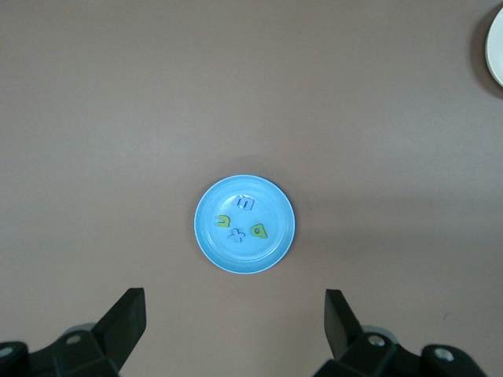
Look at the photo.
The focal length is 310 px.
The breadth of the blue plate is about 19.8 cm.
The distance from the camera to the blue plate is 62.1 cm.
